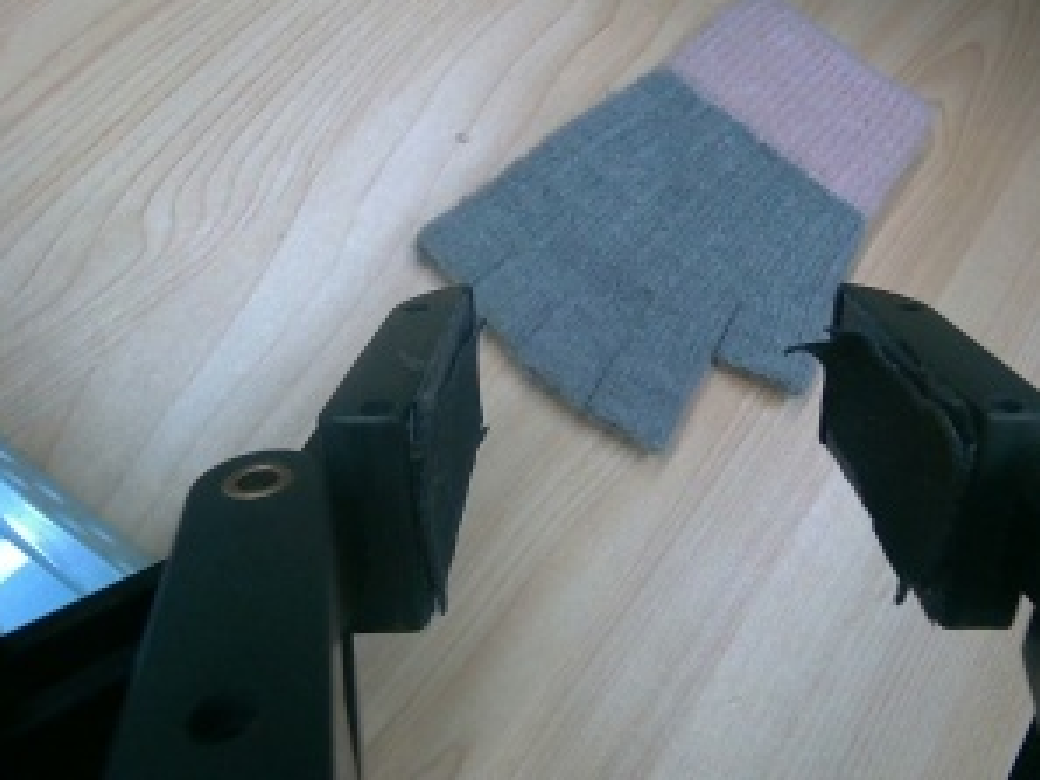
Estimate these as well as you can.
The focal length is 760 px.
Based on the photo, the length of the pink ribbed cuff at column 828, row 110 is estimated at 0.086 metres.
The distance from the camera to the pink ribbed cuff at column 828, row 110 is 0.266 metres.
